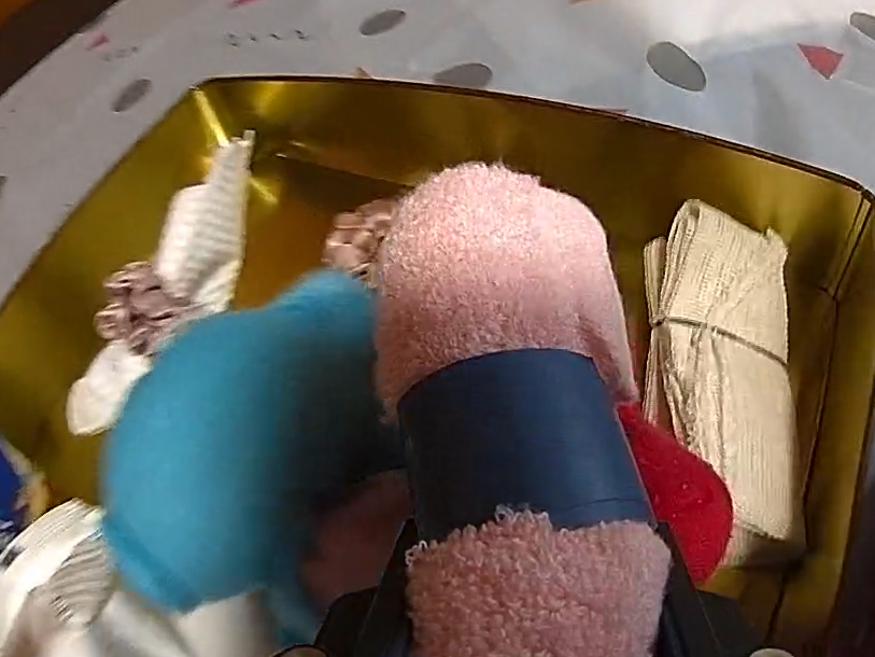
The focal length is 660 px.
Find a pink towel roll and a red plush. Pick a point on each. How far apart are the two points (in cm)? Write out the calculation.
Pink towel roll: pixel (493, 263), depth ≈ 11.6 cm
Red plush: pixel (685, 491), depth ≈ 11.8 cm
Gap in the image plane ≈ 5.4 cm
Depth gap = 11.8 - 11.6 = 0.2 cm
Distance = sqrt(gap in the image plane^2 + depth gap^2) = sqrt(5.4^2 + 0.2^2) = 5.4 cm
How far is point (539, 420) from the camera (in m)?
0.103
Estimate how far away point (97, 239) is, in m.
0.226
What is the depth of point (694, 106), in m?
0.272
